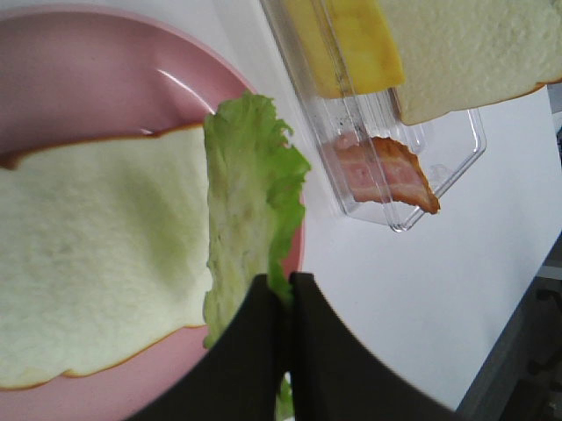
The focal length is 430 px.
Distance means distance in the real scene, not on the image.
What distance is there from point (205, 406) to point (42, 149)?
14.9 cm

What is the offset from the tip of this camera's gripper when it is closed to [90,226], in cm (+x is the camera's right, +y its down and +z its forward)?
(-8.0, -1.7, 6.3)

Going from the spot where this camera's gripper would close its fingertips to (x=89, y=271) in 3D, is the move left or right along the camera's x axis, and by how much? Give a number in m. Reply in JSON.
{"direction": "left", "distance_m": 0.080}

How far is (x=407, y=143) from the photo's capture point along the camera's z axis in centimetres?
36.4

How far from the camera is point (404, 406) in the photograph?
0.200ft

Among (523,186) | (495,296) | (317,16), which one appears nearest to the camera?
(317,16)

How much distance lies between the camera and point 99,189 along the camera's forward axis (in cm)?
18.6

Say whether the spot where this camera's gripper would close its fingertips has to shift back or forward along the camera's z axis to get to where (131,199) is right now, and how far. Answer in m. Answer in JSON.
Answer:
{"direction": "forward", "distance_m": 0.073}

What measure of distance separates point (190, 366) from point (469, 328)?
12.55 inches

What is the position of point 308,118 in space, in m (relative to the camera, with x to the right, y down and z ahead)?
(0.020, -0.050, 0.298)

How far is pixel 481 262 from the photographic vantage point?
0.456m

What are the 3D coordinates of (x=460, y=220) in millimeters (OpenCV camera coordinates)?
(178, 29, 429)

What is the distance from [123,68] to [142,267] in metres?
0.094

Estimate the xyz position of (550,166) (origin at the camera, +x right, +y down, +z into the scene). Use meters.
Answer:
(0.353, -0.033, 0.571)

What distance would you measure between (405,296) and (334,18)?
0.240m

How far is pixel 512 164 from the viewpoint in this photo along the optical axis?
0.500 m

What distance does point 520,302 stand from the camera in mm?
518

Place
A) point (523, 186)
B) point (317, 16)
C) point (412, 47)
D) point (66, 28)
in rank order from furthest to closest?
point (523, 186), point (412, 47), point (317, 16), point (66, 28)

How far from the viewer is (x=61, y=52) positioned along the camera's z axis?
188 mm

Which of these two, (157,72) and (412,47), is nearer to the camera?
(157,72)

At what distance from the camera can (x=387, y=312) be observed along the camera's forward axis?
1.168ft

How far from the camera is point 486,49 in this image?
29.4 cm

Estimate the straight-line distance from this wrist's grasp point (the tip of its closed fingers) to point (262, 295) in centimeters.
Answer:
2.0

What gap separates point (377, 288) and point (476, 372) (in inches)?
7.63

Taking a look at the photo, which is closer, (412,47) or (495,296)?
(412,47)

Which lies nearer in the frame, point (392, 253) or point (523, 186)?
point (392, 253)

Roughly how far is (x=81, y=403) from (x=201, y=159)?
127mm
